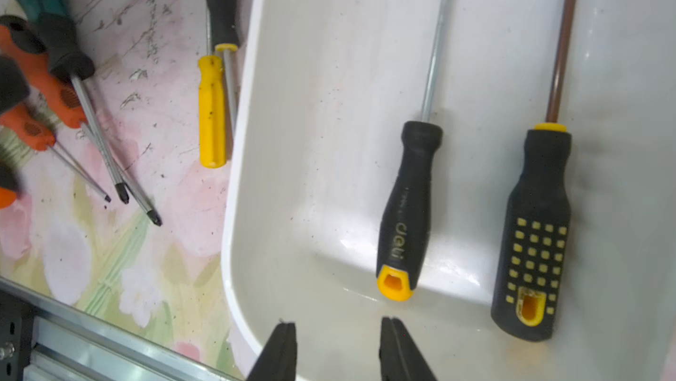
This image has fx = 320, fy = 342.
To aim directly at the white storage box located at (249, 125), the end effector must shift, in its own camera frame, up.
Looking down the gripper's axis, the fingertips are behind the white storage box located at (249, 125) by 71 millimetres.
To center on the white storage box located at (249, 125), the arm must translate left.
